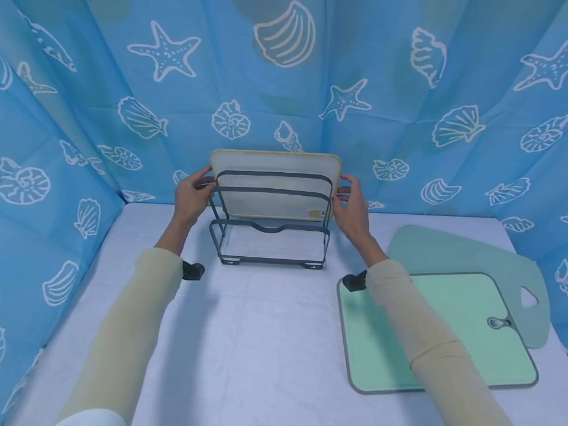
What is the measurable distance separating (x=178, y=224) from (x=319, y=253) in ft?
1.15

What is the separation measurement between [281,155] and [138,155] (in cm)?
32.6

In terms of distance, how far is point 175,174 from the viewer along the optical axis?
69.2cm

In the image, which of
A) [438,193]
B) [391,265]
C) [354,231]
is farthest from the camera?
[438,193]

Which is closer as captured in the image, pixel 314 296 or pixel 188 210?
pixel 188 210

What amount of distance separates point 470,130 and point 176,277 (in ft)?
2.00

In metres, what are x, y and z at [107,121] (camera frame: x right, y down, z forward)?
(-0.348, -0.199, 0.596)

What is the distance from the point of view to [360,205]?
558 mm

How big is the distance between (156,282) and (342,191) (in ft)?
1.30

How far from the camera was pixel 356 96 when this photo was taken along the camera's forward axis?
1.710 ft

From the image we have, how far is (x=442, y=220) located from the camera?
0.75m

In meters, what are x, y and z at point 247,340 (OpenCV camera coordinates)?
(-0.070, 0.277, 0.577)

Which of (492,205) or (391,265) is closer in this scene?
(391,265)

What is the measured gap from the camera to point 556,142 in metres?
0.56

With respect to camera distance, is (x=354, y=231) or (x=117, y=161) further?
(x=117, y=161)

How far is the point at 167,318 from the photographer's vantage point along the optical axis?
1.976 feet

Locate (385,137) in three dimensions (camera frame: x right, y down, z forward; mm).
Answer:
(201, -166, 573)

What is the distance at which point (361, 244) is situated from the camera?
512 millimetres

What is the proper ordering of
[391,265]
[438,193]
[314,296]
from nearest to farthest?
[391,265] < [314,296] < [438,193]

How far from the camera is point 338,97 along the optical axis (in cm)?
51.6

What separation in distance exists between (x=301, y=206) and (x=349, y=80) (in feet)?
0.97

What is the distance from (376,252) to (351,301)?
0.569 ft

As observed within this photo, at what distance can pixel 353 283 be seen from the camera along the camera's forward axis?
0.51 metres
